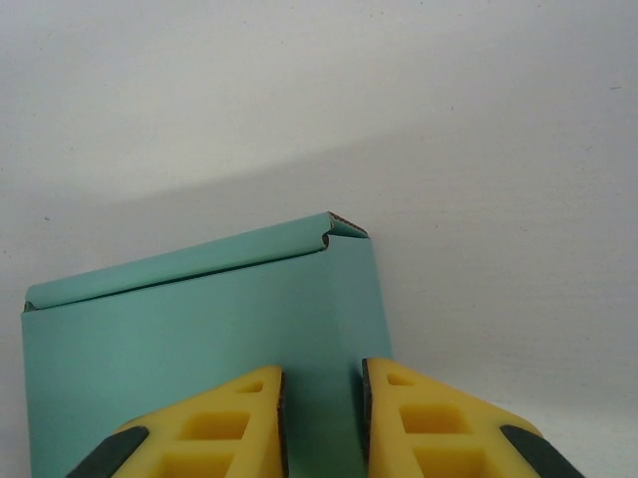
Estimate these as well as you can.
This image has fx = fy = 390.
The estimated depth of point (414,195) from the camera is 4.6 inches.
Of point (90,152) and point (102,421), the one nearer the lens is point (102,421).
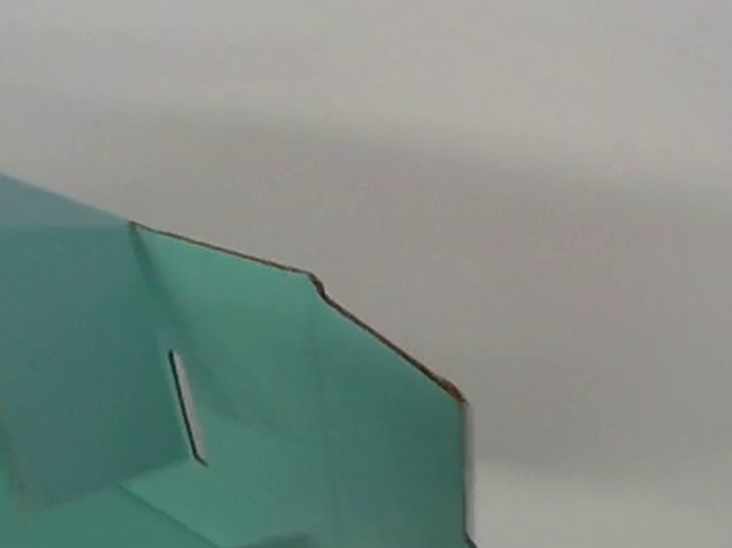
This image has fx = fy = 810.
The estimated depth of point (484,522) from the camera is 11.8 inches.
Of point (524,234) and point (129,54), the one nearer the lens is point (524,234).
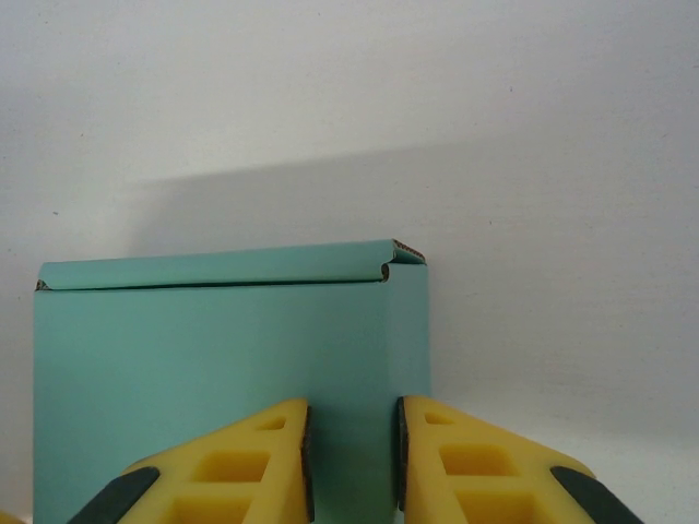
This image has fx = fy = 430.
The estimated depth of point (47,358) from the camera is 4.5 inches.
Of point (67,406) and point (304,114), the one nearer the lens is point (67,406).
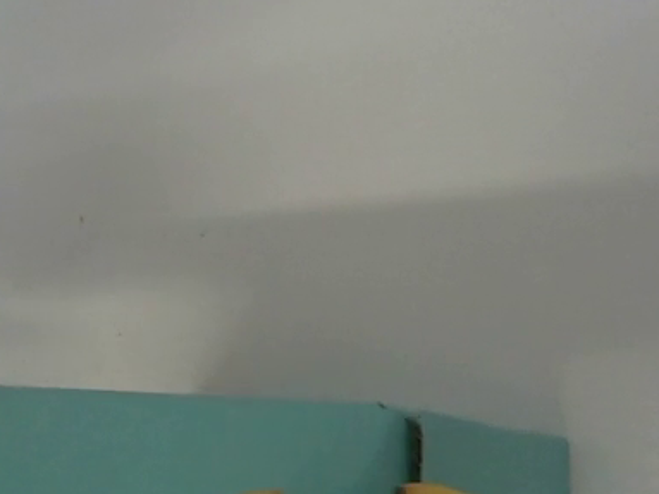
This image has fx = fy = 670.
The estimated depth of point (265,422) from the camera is 5.3 inches.
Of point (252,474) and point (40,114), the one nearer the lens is point (252,474).
